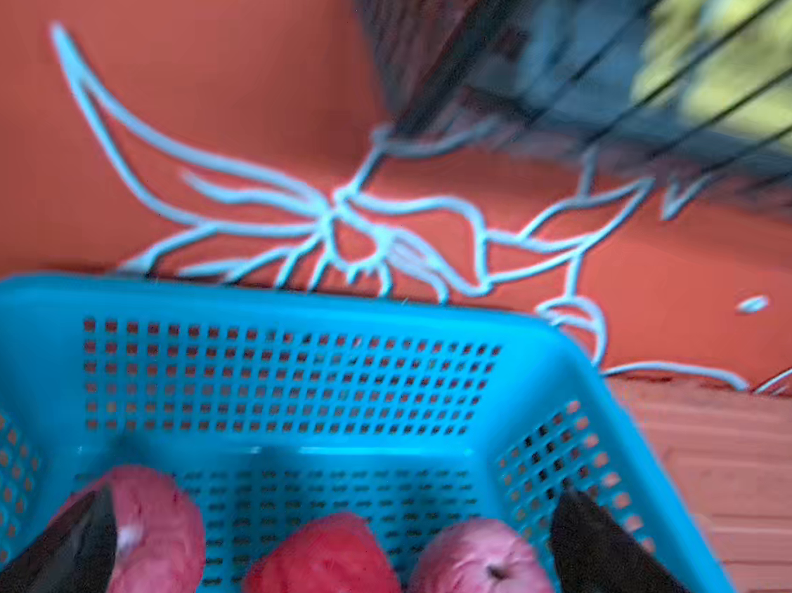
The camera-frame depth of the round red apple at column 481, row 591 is 8.9 inches.
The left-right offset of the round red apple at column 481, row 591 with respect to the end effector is 2.7 inches to the right.
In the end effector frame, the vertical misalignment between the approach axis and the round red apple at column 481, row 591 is 6.0 inches down.
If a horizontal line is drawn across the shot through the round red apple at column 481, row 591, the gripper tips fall above it.
